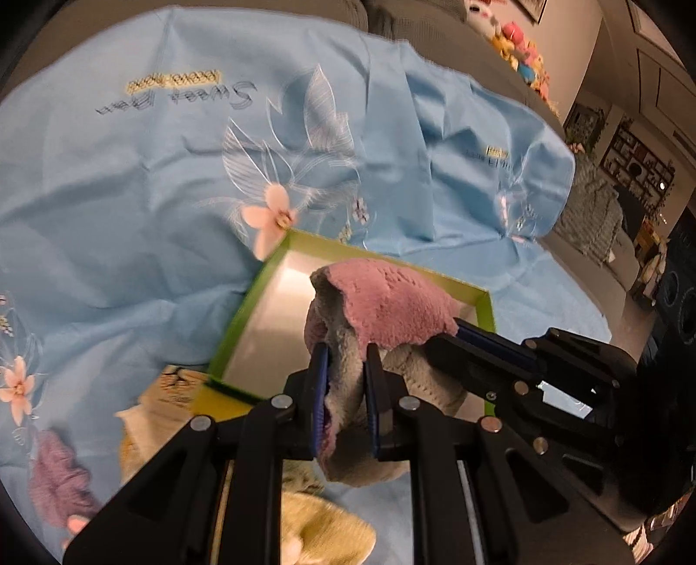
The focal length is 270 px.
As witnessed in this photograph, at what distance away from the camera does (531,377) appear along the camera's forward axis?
0.090m

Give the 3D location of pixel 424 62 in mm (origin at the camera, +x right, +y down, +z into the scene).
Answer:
(156, -457, 391)

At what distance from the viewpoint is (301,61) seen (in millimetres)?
205

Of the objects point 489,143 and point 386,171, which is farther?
point 489,143

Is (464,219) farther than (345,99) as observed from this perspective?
Yes

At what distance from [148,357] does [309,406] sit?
0.868 feet

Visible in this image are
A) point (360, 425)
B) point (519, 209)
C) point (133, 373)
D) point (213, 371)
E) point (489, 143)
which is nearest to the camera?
point (360, 425)

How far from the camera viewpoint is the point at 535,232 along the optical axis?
25.24 inches

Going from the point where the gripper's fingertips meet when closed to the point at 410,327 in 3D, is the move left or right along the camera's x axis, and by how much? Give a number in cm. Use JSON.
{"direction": "right", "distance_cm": 2.8}

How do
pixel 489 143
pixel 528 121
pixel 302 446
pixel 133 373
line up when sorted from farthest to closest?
pixel 528 121, pixel 489 143, pixel 133 373, pixel 302 446

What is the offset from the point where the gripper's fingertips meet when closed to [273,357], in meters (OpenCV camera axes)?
(-0.081, 0.044, 0.142)

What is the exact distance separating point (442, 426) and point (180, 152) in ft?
0.937

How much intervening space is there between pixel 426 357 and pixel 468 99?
50.8 cm

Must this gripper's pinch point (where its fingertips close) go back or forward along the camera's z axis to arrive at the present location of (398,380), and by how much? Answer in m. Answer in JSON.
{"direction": "back", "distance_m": 0.039}

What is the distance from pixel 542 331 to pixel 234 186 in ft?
1.801

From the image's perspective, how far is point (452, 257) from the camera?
1.615 ft

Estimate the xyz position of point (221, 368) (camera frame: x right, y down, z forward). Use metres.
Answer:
(-0.111, 0.074, 0.205)

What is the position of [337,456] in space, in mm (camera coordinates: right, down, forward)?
(-5, 71, 94)

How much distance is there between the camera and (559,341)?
109 mm

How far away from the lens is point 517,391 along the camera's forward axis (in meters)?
0.085

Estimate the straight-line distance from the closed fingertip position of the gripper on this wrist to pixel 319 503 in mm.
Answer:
140

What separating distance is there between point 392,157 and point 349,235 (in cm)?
13.0

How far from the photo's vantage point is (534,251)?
62.5cm

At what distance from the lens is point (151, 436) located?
149 mm

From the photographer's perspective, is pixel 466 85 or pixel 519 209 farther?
pixel 519 209

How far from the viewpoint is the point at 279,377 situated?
0.256m
